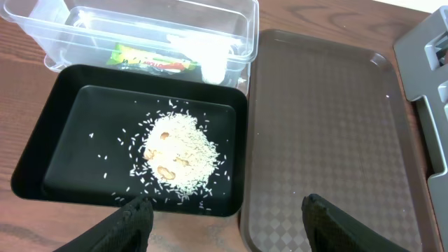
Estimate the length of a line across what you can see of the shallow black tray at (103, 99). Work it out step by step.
Physical span ~ 27.1 cm
Edges: (34, 130), (244, 149)
Apparent span = sqrt((244 - 34)**2 + (149 - 130)**2) = 211 px
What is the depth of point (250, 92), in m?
0.389
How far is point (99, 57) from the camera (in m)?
0.333
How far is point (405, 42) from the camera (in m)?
0.479
